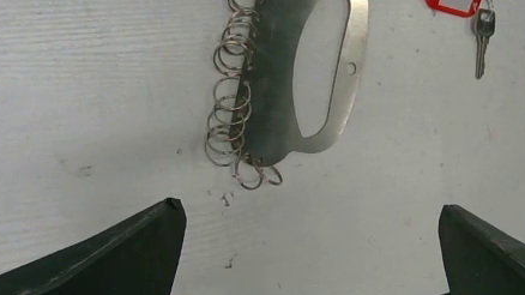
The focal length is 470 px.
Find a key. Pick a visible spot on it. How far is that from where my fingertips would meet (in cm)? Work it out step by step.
Where the fingertips would meet: at (308, 213), depth: about 14.9 cm
Key: at (486, 16), depth: about 36.3 cm
Forward = object depth - fingertip depth = 36.3 - 14.9 = 21.4 cm
Right of the fingertips: about 13.0 cm
Down from the fingertips: about -12.7 cm
Straight-line distance = sqrt(forward^2 + right^2 + down^2) = sqrt(21.4^2 + 13.0^2 + (-12.7)^2) = 28.1 cm
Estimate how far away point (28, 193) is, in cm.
25.5
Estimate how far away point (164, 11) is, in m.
0.271
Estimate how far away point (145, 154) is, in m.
0.277
